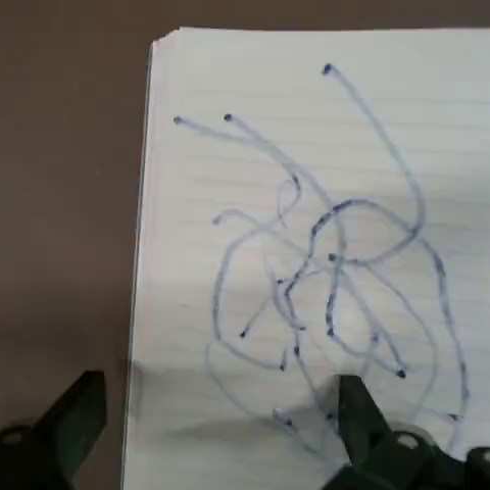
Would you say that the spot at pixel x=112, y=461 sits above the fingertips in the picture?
no
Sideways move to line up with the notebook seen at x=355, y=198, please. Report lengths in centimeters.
right 4.7
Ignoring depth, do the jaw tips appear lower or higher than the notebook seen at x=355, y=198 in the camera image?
lower
